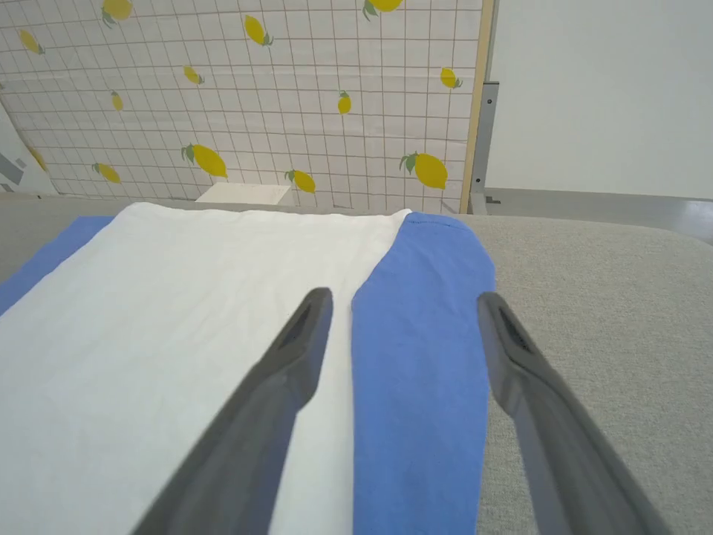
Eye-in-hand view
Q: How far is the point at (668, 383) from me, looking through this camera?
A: 0.234 meters
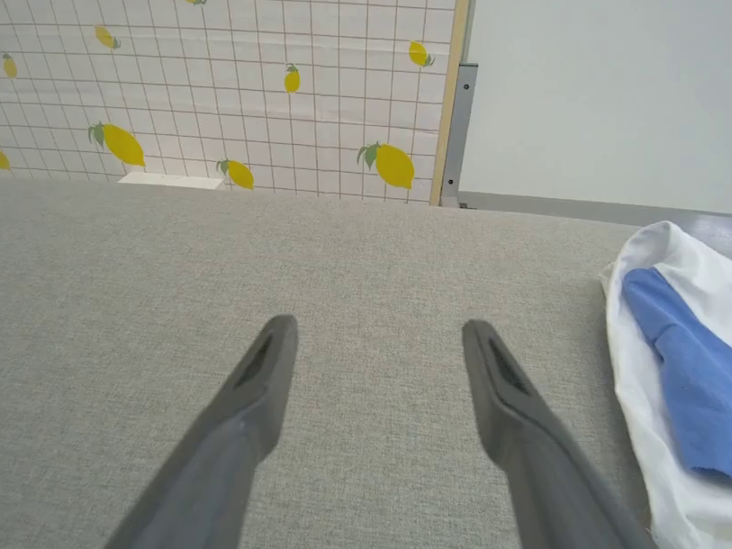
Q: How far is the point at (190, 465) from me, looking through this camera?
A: 0.065 meters
